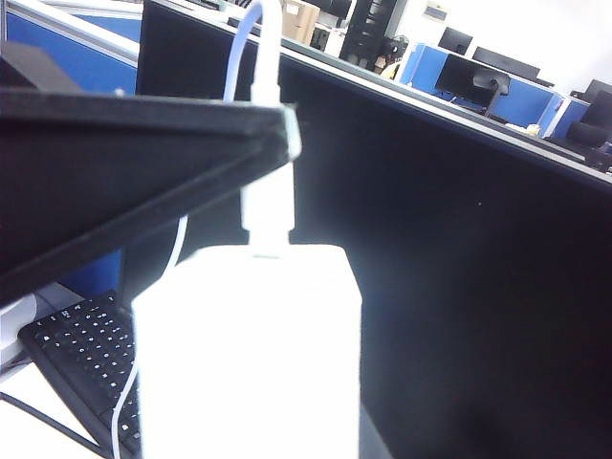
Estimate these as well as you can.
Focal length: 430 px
Q1. Could you estimate how far the spot at (389, 383) is from the camera in cm?
A1. About 43.0 centimeters

Q2. What is the distance between the camera and the spot at (588, 222) in cm?
A2. About 30.2 centimeters

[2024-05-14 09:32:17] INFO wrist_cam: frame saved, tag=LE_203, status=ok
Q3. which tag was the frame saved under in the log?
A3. LE_203

Q4. how far behind the point at (265, 206), depth-wise, is the spot at (461, 336) in cm?
A4. About 28.8 centimeters

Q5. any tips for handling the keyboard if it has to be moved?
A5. Lift it flat by its edges so you don't press any keys, and keep its cable from snagging.

Q6. what is distance between the point at (265, 206) and the spot at (505, 20)
Give it in cm.
A6. About 422.7 centimeters

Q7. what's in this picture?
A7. A close-up of a bright white object with a cable coming out of its top beside a dark gripper finger, with a black screen, a keyboard and office desks behind.

